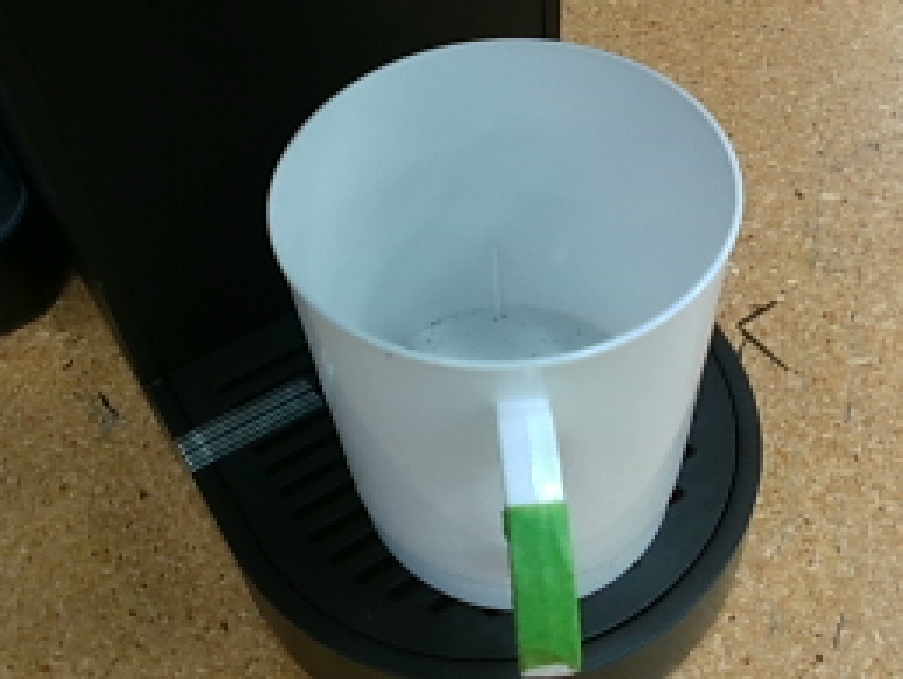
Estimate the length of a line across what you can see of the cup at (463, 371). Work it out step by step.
Physical size ≈ 10.1 cm
Endpoints: (413, 570), (546, 44)
Size in pixels = √((546 − 413)² + (570 − 44)²) = 543 px
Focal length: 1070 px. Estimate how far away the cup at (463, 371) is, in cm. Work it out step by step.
Distance = focal length × physical size / size in pixels = 1070 × 10.1 / 543 = 19.9 cm
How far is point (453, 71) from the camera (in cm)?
19.2
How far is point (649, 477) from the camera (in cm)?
18.3
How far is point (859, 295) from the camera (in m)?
0.284
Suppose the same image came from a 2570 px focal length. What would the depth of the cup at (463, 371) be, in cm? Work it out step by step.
Distance = focal length × physical size / size in pixels = 2570 × 10.1 / 543 = 47.8 cm
